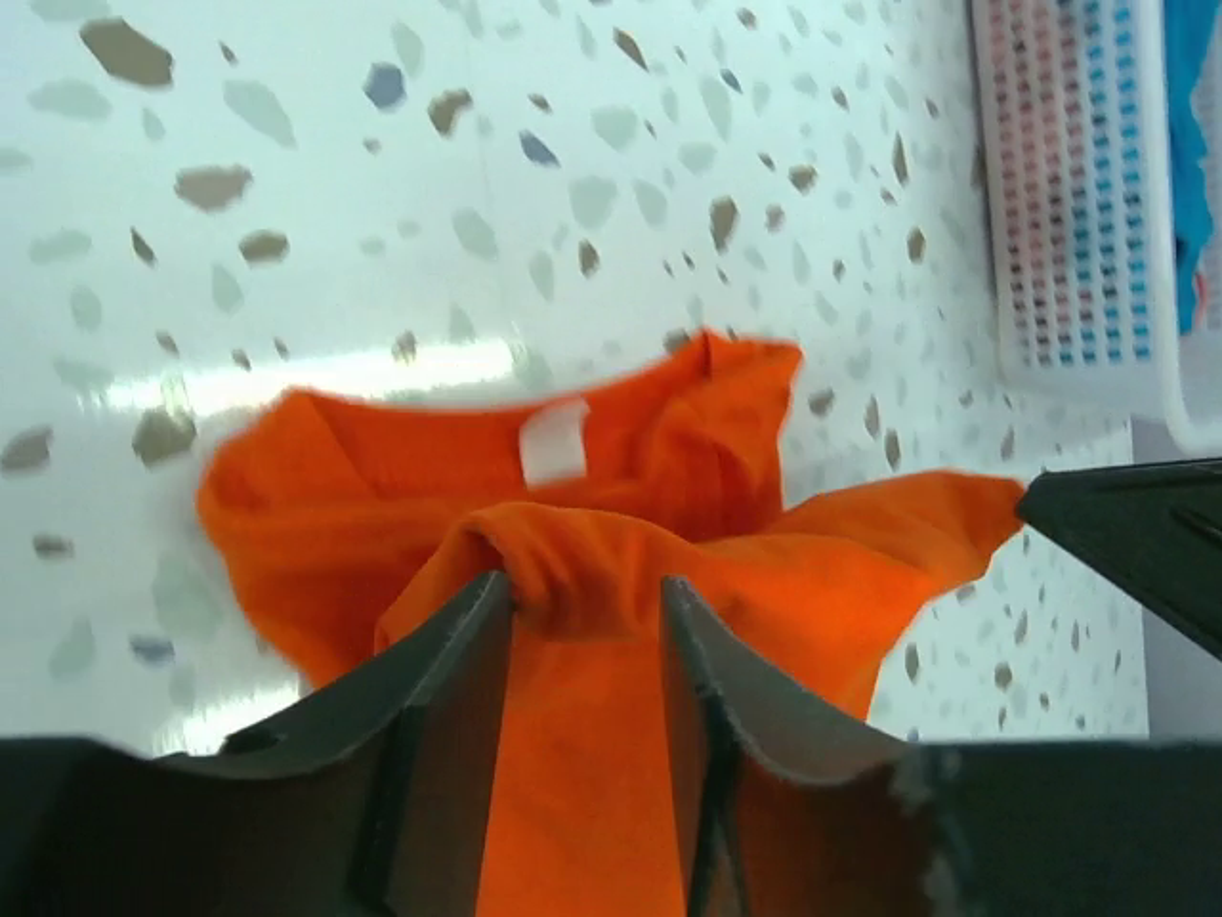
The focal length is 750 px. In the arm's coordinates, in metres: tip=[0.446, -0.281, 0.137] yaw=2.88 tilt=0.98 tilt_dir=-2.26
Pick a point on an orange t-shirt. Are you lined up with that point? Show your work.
Orange t-shirt: at (350, 514)
Going straight down, the gripper lands at: (420, 546)
Error right in the picture ≈ -0.021 m
Error up in the picture ≈ 0.010 m
Picture right, in the arm's axes = (cos(yaw), sin(yaw)) = (cos(2.88), sin(2.88)) = (-0.966, 0.259)
Picture up, in the arm's axes = (-sin(yaw), cos(yaw)) = (-0.259, -0.966)
Move = error right × picture right + error up × picture up = -0.021 × (-0.966, 0.259) + 0.010 × (-0.259, -0.966) = (0.018, -0.015) m
New position = tip + move = (0.446, -0.281) + (0.018, -0.015) = (0.464, -0.296) m
Length of the move = √(0.018² + (-0.015)²) = 0.023 m
Lined up (within 0.02 m)? 0.023 ≥ 0.02, so no
